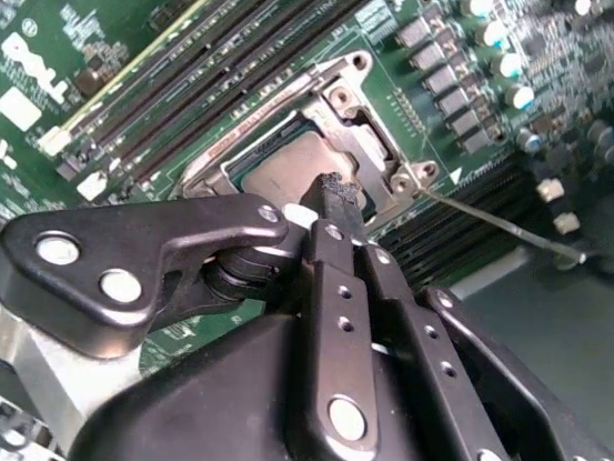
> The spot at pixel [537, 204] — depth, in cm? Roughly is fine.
About 20 centimeters
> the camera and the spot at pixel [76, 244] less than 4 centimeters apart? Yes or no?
No
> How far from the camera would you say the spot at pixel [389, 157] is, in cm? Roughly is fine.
About 19 centimeters
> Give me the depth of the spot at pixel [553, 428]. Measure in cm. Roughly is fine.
About 9 centimeters
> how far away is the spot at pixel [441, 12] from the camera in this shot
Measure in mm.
About 160 millimeters
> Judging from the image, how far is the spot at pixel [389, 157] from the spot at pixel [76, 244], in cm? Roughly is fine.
About 14 centimeters
